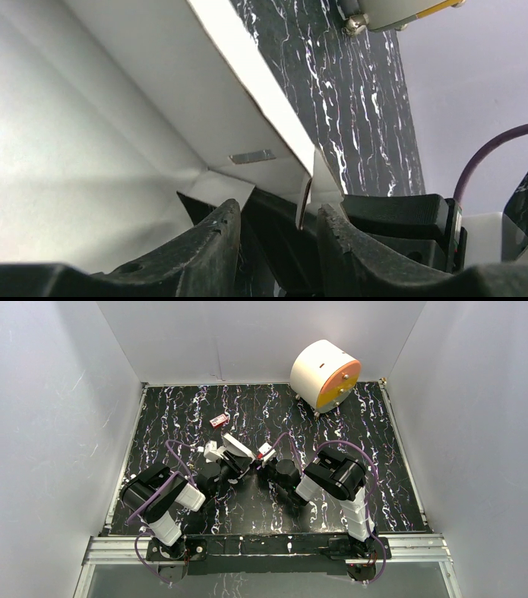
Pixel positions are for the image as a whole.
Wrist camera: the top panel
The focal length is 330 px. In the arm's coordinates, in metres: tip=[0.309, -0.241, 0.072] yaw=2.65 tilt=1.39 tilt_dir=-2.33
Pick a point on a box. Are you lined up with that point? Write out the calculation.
Box: pixel (117, 98)
Where the gripper would land if it went straight down: (190, 224)
Offset right in the image ≈ -0.053 m
Offset up in the image ≈ 0.052 m
Image right, in the arm's axes = (cos(yaw), sin(yaw)) = (cos(2.65), sin(2.65)) = (-0.882, 0.472)
Image up, in the arm's axes = (-sin(yaw), cos(yaw)) = (-0.472, -0.882)
Move = offset right × image right + offset up × image up = -0.053 × (-0.882, 0.472) + 0.052 × (-0.472, -0.882) = (0.022, -0.071) m
New position = tip + move = (0.309, -0.241) + (0.022, -0.071) = (0.331, -0.312) m
Length of the move = √(0.022² + (-0.071)²) = 0.074 m
Lined up (within 0.02 m)? 0.074 ≥ 0.02, so no
